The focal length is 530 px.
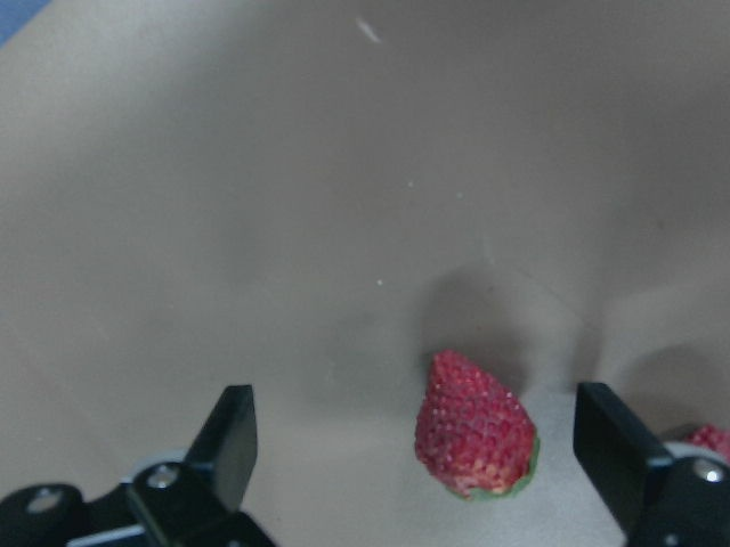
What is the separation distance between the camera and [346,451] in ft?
0.568

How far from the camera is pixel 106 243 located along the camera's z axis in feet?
0.520

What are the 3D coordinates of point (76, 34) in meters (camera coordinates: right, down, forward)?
(-0.074, -0.059, 0.132)

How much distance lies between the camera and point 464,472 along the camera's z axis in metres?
0.128

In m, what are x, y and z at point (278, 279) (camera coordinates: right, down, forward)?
(-0.027, 0.002, 0.150)

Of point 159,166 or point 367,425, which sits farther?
point 367,425

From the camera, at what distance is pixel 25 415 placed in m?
0.203

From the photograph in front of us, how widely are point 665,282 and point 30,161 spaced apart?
17.3 centimetres

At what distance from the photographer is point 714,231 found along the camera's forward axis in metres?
0.119

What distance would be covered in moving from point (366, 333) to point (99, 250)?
0.084 metres

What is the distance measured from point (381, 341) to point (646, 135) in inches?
3.29

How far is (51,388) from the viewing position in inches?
7.60

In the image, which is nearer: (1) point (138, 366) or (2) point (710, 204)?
(2) point (710, 204)

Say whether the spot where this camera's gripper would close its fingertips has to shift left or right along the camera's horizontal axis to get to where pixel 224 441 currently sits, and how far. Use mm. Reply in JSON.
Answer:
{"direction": "left", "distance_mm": 44}

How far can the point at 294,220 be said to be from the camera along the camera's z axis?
0.141 meters

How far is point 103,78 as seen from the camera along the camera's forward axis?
13.6 cm

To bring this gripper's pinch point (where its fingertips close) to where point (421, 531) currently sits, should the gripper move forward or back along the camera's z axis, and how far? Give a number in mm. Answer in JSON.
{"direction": "forward", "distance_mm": 23}

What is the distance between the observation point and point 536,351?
142 millimetres

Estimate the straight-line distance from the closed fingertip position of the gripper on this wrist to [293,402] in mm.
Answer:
38

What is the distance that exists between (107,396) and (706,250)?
0.188 meters

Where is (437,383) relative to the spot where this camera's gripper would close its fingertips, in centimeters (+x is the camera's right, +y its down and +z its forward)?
(0.5, -0.9, -1.9)

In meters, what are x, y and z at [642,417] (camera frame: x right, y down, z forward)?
(0.072, 0.039, 0.143)

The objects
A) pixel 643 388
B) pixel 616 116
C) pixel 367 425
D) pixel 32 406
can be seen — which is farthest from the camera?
pixel 32 406

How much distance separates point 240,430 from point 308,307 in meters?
0.039

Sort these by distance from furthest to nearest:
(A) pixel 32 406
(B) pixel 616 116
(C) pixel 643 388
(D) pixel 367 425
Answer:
(A) pixel 32 406 → (D) pixel 367 425 → (C) pixel 643 388 → (B) pixel 616 116

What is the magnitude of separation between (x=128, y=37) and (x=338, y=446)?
13.1cm

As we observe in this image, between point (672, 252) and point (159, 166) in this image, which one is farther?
point (159, 166)
